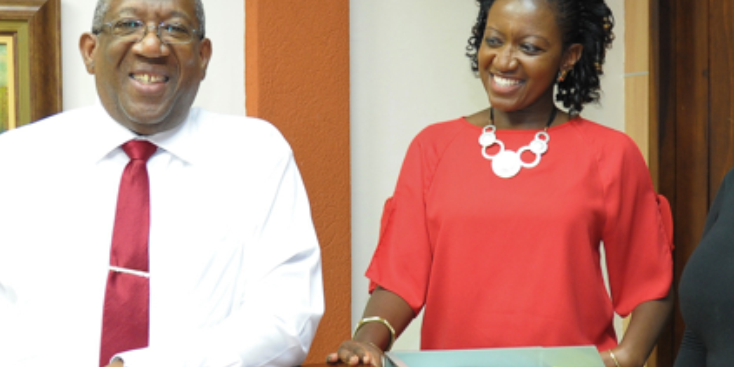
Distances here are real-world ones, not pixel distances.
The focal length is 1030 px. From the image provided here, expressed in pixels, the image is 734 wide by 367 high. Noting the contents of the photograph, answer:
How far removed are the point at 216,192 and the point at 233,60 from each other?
196cm

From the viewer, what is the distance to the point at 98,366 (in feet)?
4.87

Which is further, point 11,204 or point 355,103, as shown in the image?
point 355,103

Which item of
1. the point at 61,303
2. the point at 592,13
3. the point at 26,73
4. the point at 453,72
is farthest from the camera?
the point at 453,72

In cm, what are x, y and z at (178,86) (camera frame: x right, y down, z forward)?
(-31, -16, 166)

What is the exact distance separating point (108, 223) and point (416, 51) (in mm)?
2382

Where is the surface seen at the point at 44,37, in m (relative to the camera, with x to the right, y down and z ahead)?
(-1.02, -0.46, 3.24)

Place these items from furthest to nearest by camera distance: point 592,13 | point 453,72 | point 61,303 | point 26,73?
1. point 453,72
2. point 26,73
3. point 592,13
4. point 61,303

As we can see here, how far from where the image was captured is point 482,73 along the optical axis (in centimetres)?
223

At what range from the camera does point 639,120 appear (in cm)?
412

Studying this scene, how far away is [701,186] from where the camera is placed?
3993 millimetres

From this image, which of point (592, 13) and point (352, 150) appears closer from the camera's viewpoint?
point (592, 13)

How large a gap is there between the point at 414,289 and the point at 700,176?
2.16 m

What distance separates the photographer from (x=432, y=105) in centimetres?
386

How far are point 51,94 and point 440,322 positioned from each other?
1.69 metres

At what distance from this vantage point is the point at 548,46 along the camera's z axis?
85.3 inches

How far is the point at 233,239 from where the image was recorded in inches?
63.5

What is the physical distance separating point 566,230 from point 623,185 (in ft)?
0.54

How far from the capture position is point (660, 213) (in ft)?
7.31

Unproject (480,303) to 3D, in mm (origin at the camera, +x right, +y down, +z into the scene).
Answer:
(230, 246, 2114)

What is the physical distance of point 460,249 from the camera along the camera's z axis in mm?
2135

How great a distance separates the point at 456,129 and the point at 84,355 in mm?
1037
